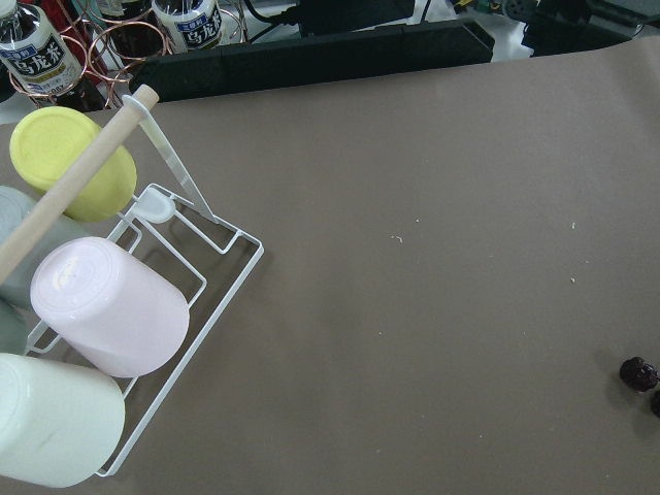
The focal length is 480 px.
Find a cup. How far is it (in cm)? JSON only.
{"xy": [110, 306], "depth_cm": 27.2}
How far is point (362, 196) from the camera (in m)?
0.468
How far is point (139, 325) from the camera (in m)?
0.295
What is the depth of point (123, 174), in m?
0.364
